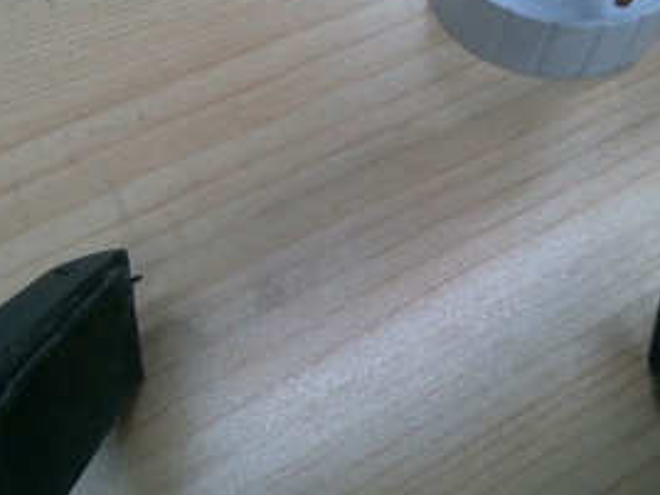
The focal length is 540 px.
Out of point (284, 200) and point (323, 488), the one further from the camera is point (284, 200).
Judging by eye, point (373, 442) is 91 mm from the camera.
Point (570, 274) is at a depth of 103 mm.
The camera's distance to point (400, 230) comes out to 108 mm.
In camera coordinates, point (382, 400) has a depth of 94 mm.
The depth of point (631, 355) is 96 mm.
